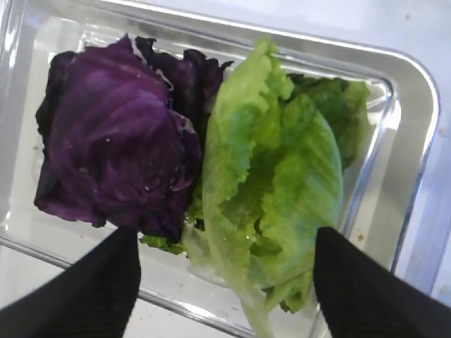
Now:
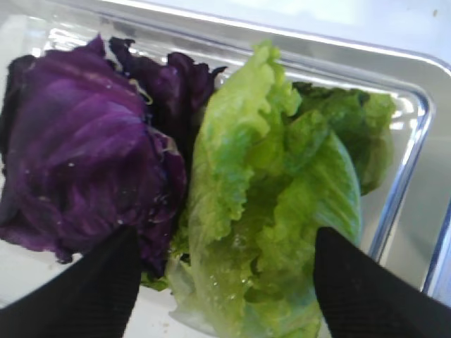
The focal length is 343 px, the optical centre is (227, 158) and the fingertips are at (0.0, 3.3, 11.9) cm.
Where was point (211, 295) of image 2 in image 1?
[221, 249]
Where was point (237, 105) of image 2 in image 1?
[242, 88]
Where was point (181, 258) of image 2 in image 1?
[195, 225]
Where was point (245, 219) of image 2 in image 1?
[249, 186]
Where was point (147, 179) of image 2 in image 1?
[169, 152]
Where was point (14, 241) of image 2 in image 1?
[52, 212]
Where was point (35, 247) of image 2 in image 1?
[69, 217]
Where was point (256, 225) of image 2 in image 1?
[259, 192]
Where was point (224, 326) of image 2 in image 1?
[233, 275]
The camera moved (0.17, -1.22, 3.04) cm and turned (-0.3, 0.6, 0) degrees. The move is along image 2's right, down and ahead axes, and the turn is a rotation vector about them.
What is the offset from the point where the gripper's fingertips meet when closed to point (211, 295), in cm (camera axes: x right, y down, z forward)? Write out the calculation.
In image 1: (221, 249)
Lens distortion: small
With the camera's turn undone = (221, 249) rotated by (0.3, -0.6, 0) degrees = (217, 247)
Disparity in y = 247 - 295 = -48 px
Pixels from centre = 247 - 158 = 89 px
Depth = (focal length * move down - pixels from centre * move ahead) / disparity = (343 * (-1.22) - 89 * 3.04) / (-48) = (-418.46 - 270.56) / (-48) = -689.02 / (-48) = 14.4 cm
Right of the camera = (x - centre x) * depth / focal length = (211 - 227) * 14.4 / 343 = -0.7 cm
Down from the camera = (y - centre y) * depth / focal length = (295 - 158) * 14.4 / 343 = 5.8 cm
From the fingertips = (right, down, depth) - fingertips = (-0.7, 5.8, 14.4) - (0.0, 3.3, 11.9) = (-0.7, 2.5, 2.5) cm
Would closing now pinch that exact spot? no
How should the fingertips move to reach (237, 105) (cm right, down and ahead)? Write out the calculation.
In image 1: (242, 88)
Lens distortion: small
With the camera's turn undone = (242, 88) rotated by (0.3, -0.6, 0) degrees = (238, 86)
Disparity in y = 86 - 105 = -19 px
Pixels from centre = 86 - 158 = -72 px
Depth = (focal length * move down - pixels from centre * move ahead) / disparity = (343 * (-1.22) - (-72) * 3.04) / (-19) = (-418.46 - (-218.88)) / (-19) = -199.58 / (-19) = 10.5 cm
Right of the camera = (x - centre x) * depth / focal length = (237 - 227) * 10.5 / 343 = 0.3 cm
Down from the camera = (y - centre y) * depth / focal length = (105 - 158) * 10.5 / 343 = -1.6 cm
From the fingertips = (right, down, depth) - fingertips = (0.3, -1.6, 10.5) - (0.0, 3.3, 11.9) = (0.3, -4.9, -1.4) cm
Would closing now pinch that exact spot? no
